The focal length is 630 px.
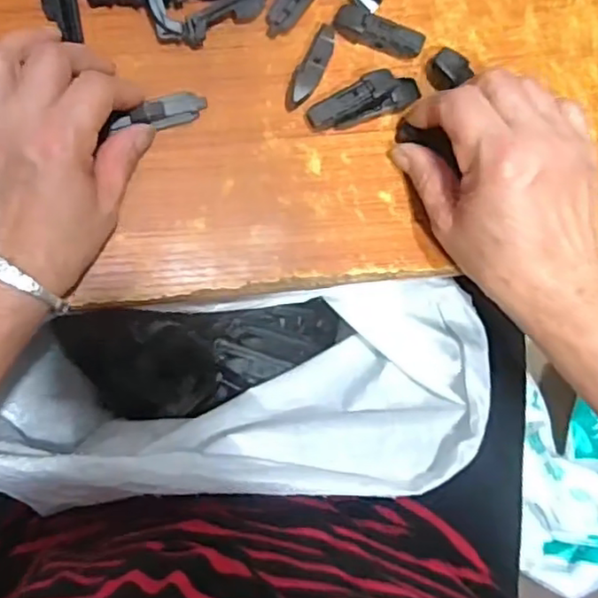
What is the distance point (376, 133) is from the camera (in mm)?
382

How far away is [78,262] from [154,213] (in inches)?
2.39

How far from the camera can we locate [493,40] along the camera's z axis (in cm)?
40.3

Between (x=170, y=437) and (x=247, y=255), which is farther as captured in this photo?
(x=170, y=437)

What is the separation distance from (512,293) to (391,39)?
0.162 meters

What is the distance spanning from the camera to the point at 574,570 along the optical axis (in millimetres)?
899

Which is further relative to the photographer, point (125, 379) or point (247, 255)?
point (125, 379)

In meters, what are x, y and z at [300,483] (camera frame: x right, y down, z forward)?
(-0.002, 0.103, 0.368)

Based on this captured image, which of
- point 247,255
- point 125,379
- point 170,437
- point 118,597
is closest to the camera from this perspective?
point 118,597

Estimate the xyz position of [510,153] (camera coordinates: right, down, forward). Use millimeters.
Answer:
(96, -70, 312)

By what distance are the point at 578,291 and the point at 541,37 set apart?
17.8cm

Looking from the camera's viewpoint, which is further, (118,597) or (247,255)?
(247,255)

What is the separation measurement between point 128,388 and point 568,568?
69.1cm

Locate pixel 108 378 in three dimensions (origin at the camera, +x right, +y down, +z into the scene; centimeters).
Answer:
(-14.9, 6.1, 47.3)

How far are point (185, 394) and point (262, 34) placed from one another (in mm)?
260

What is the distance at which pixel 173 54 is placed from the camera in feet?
1.175

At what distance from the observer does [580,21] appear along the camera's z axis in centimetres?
41.2

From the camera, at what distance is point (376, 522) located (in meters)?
0.415

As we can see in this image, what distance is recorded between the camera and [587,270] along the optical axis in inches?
12.97

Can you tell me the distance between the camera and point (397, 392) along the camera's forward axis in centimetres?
45.5

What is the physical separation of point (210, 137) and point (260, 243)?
0.225 feet

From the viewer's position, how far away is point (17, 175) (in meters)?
0.278

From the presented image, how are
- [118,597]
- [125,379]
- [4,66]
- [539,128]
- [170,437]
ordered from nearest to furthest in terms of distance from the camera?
[118,597], [4,66], [539,128], [170,437], [125,379]
